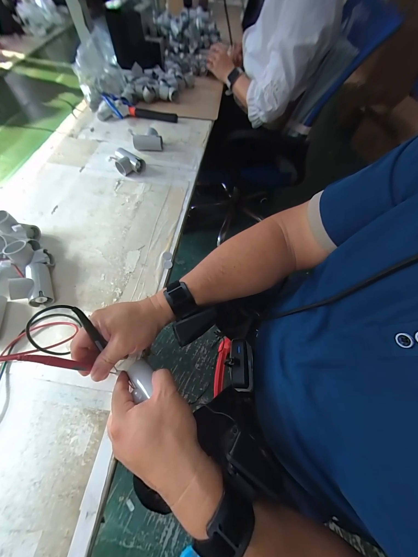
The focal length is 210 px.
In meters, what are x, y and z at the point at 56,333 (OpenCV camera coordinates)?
(-0.254, 0.092, 0.342)

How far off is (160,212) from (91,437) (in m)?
0.419

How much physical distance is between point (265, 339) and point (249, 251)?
0.488ft

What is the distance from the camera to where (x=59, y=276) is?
1.285ft

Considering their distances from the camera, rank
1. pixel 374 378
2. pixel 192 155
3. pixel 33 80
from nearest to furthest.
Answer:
pixel 374 378 < pixel 192 155 < pixel 33 80

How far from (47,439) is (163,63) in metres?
1.180

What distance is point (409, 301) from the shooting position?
0.546ft

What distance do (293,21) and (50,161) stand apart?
2.343 ft

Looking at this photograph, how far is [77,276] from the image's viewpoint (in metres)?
0.393

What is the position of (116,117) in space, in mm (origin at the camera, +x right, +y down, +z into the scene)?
(-286, -497, 633)

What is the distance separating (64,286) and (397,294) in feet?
1.569

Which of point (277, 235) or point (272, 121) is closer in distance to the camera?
point (277, 235)

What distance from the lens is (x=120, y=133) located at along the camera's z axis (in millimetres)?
597

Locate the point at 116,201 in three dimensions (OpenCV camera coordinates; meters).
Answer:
(-0.220, -0.183, 0.486)

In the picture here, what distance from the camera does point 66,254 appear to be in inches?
16.30

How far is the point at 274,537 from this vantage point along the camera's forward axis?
0.608 ft

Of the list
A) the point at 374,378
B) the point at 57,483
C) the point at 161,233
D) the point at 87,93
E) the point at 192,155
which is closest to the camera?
the point at 374,378

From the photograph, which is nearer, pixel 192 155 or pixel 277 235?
pixel 277 235

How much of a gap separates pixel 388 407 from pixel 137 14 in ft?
3.956

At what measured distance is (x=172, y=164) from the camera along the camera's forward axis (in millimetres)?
546

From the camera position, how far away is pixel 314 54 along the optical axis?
567 mm

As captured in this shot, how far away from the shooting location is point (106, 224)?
45.6cm
